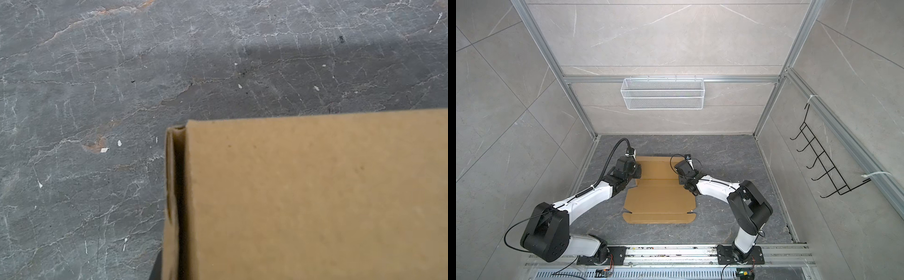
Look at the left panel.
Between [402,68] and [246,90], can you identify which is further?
[402,68]

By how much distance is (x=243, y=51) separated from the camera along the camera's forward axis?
0.284 metres

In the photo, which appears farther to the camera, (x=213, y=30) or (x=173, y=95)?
(x=213, y=30)

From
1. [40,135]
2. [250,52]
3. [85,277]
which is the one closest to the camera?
[85,277]

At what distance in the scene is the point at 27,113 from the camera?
242mm

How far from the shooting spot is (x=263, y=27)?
297 millimetres

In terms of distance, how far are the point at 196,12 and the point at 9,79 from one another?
0.675ft

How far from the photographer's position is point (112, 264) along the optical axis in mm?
212

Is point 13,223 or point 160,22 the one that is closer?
point 13,223

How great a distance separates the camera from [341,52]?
0.293 meters

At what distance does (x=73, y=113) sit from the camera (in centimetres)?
24.7

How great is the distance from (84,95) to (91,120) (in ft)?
0.092

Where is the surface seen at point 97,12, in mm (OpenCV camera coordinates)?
(-143, -134, 287)

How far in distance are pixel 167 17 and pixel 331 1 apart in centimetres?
18.4

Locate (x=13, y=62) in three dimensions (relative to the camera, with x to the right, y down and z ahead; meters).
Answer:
(-0.220, -0.075, 0.258)

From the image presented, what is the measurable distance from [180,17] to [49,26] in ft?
0.478

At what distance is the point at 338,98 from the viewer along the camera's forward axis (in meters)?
0.276

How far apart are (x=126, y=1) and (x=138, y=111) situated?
13.4 centimetres

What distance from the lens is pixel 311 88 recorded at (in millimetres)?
277

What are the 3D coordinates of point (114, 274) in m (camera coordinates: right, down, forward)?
(-0.083, 0.093, 0.210)

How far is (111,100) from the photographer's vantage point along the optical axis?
0.254m

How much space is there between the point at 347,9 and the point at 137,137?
0.848 ft

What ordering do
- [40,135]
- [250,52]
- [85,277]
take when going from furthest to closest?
1. [250,52]
2. [40,135]
3. [85,277]
